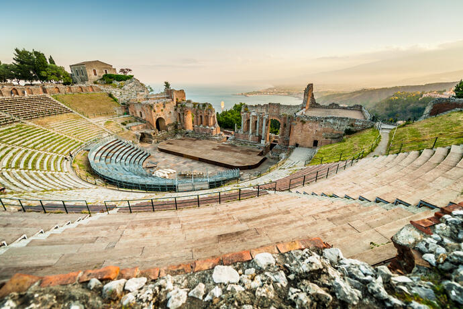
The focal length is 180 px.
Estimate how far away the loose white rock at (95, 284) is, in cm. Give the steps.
Opposite edges: (87, 285), (102, 285)
True size ≈ 21.9 cm
Apparent size = 102 − 87 = 15 px
Depth = focal length × true size / apparent size = 180 × 21.9 / 15 = 262.8 cm
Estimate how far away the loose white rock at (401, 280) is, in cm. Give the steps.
Opposite edges: (390, 280), (412, 280)
True size ≈ 28.7 cm
Apparent size = 412 − 390 = 22 px
Depth = focal length × true size / apparent size = 180 × 28.7 / 22 = 234.8 cm
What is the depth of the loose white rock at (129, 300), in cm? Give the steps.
Opposite edges: (129, 293), (129, 308)
True size ≈ 20.3 cm
Apparent size = 308 − 293 = 15 px
Depth = focal length × true size / apparent size = 180 × 20.3 / 15 = 243.6 cm
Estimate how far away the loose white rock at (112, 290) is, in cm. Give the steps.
Opposite edges: (102, 289), (123, 289)
True size ≈ 29.4 cm
Apparent size = 123 − 102 = 21 px
Depth = focal length × true size / apparent size = 180 × 29.4 / 21 = 252.0 cm
